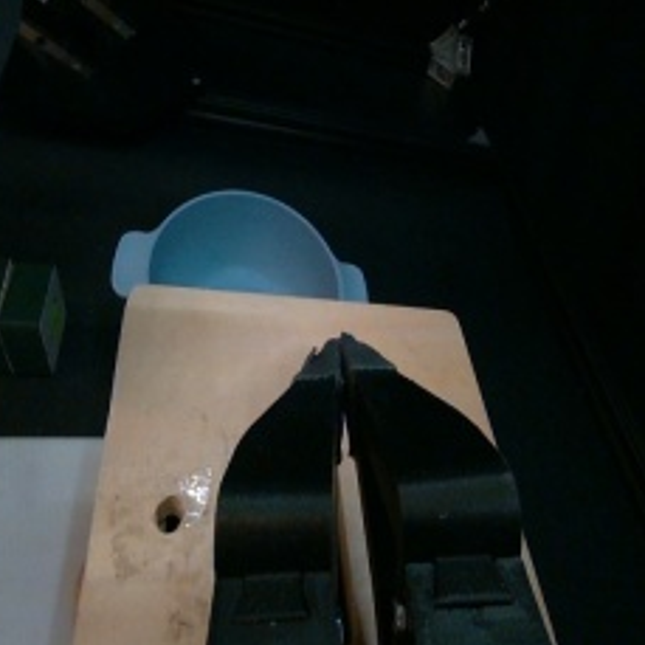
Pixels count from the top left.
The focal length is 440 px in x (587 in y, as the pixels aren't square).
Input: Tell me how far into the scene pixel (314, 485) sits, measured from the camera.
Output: 7.4 centimeters
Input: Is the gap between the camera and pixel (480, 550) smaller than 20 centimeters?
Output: Yes
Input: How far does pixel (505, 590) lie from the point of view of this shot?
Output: 6.9 centimeters
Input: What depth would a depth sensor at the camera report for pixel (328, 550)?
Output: 7.1 centimeters
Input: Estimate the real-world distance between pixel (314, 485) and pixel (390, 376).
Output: 4.0 centimeters
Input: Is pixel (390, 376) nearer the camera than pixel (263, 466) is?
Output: No
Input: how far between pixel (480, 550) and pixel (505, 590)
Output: 0.5 centimeters
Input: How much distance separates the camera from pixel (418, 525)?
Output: 7.2 centimeters
